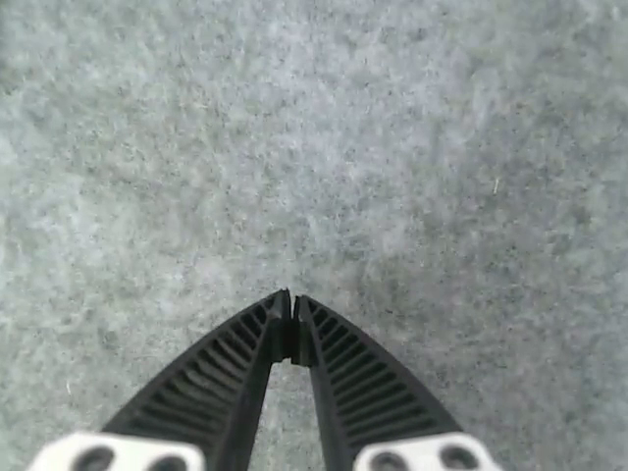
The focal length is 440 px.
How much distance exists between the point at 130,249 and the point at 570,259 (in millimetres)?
138

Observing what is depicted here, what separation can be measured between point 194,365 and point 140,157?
0.08 m

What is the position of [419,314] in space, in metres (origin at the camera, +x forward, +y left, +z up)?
(0.136, -0.029, -0.024)

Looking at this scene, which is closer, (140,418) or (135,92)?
(140,418)

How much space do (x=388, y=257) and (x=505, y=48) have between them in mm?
78

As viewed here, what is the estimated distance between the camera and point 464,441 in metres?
0.08

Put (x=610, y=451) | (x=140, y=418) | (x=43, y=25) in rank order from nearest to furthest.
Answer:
(x=140, y=418) < (x=610, y=451) < (x=43, y=25)

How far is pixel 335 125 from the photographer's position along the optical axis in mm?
145

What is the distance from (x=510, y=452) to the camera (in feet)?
0.43

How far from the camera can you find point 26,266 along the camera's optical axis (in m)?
0.14

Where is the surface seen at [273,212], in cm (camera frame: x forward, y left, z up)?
(14.2, 1.7, 0.8)

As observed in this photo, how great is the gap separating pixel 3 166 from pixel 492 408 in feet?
0.57

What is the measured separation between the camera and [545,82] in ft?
0.47

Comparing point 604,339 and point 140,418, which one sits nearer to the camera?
point 140,418

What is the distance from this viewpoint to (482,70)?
144mm

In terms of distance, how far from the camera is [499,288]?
0.14 m

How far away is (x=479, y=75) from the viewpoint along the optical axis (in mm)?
144

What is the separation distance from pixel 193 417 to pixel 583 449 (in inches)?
4.52

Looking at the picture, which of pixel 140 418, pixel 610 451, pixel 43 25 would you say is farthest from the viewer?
pixel 43 25

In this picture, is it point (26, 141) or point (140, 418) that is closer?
point (140, 418)

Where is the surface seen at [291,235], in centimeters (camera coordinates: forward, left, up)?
(14.1, 1.0, 0.0)

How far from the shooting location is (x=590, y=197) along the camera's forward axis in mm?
138

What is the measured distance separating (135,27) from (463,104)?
11.3 cm
